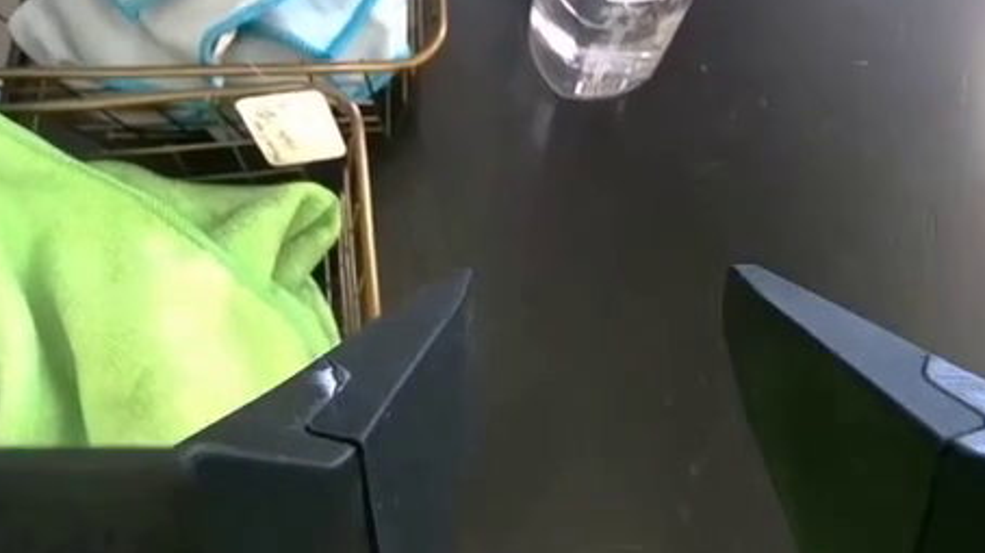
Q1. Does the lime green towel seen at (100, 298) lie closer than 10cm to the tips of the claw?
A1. no

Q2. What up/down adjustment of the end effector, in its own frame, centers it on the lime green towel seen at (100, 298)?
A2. down: 7.0cm

